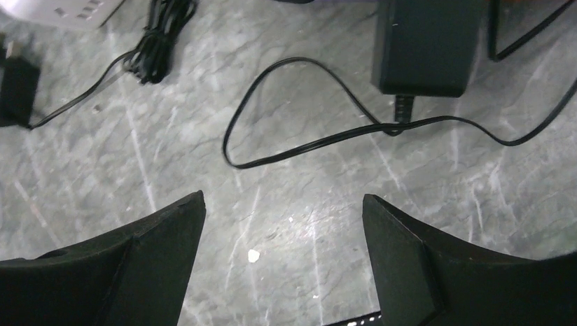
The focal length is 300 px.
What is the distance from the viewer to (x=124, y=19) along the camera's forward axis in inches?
8.05

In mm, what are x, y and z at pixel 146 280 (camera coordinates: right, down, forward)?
(-44, 36, 94)

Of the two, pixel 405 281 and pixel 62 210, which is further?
pixel 62 210

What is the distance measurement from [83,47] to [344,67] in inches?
7.28

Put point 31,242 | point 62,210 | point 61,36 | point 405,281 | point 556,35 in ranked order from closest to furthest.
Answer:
1. point 405,281
2. point 556,35
3. point 61,36
4. point 62,210
5. point 31,242

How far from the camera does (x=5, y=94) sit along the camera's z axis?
218 mm

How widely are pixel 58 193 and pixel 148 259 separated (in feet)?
0.734

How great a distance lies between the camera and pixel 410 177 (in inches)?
7.26

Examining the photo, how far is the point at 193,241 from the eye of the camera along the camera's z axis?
0.448 feet

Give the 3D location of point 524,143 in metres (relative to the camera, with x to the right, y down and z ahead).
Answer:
(0.132, -0.011, 0.164)

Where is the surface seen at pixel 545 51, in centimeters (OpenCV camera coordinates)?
(13.2, -5.7, 15.1)

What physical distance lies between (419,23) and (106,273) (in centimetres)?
11.5

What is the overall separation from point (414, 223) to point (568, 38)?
0.137 m

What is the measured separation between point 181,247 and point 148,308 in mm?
29

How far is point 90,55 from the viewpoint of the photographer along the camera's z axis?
21.8 cm

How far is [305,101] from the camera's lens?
188 mm

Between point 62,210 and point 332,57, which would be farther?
point 62,210

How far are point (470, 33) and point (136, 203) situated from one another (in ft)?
0.795

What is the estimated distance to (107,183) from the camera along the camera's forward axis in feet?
0.801

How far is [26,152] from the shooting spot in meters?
0.257

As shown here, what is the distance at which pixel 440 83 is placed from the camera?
0.102m

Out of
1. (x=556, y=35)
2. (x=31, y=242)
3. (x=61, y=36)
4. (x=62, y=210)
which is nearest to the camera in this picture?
(x=556, y=35)

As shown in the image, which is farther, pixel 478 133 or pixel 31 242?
pixel 31 242
